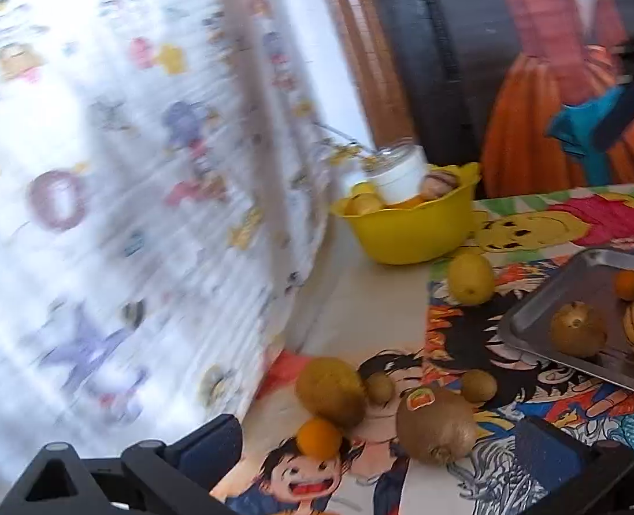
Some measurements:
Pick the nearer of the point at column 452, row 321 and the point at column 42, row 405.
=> The point at column 42, row 405
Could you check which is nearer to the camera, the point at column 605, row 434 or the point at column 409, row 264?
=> The point at column 605, row 434
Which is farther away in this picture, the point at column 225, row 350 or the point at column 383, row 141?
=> The point at column 383, row 141
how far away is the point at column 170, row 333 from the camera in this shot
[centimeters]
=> 24 cm
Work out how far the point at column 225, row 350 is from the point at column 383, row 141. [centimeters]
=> 52 cm
